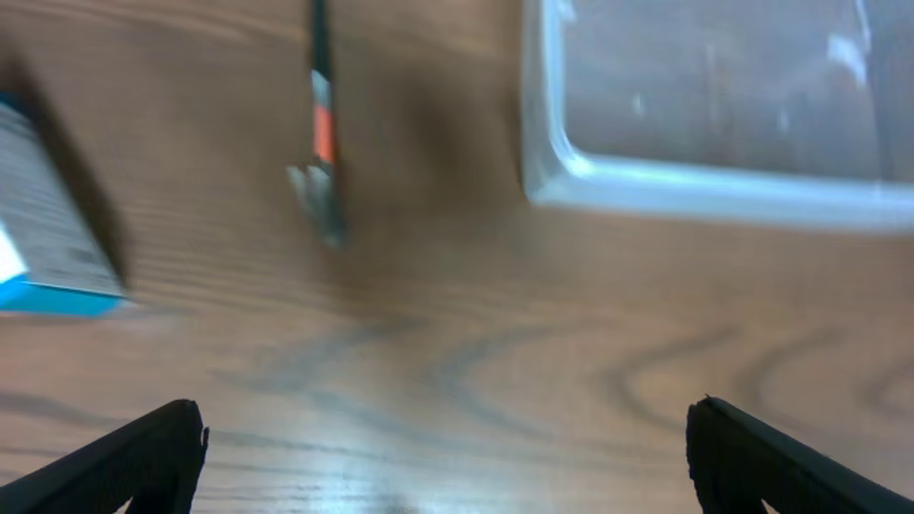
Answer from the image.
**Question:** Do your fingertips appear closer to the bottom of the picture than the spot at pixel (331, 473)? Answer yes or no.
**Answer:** No

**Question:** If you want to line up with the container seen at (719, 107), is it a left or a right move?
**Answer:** Right

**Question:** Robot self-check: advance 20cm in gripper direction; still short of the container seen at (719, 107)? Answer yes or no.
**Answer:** Yes

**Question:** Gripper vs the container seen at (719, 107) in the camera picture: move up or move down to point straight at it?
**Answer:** Up

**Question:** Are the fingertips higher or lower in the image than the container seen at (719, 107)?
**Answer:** Lower

